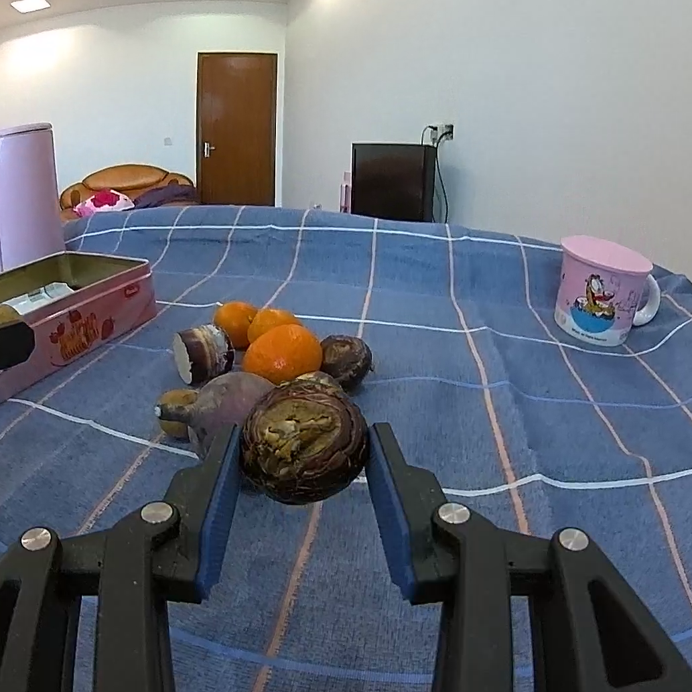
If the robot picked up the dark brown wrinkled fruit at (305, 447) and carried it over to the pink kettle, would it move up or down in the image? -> up
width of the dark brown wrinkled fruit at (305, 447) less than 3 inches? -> yes
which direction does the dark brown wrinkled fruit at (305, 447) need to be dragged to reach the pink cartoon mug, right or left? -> right
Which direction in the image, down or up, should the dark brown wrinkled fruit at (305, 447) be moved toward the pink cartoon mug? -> up
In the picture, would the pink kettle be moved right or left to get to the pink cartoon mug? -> right
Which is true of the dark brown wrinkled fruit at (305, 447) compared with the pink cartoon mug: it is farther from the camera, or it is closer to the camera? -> closer
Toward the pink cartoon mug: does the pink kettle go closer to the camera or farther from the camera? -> closer
